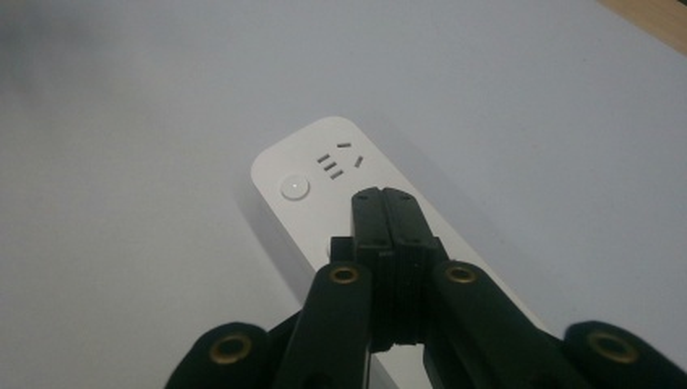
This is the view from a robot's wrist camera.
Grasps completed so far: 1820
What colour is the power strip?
The power strip is white.

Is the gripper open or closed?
It looks closed.

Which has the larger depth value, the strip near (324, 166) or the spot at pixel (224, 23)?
The spot at pixel (224, 23).

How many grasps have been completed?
1820 grasps have been completed so far.

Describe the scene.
A white power strip with rounded corners lies diagonally on a plain, pale grey surface. A black gripper with brass-coloured rings at its joints reaches over it from the bottom of the view. A bit of light brown, wood-like surface shows in the top right corner.

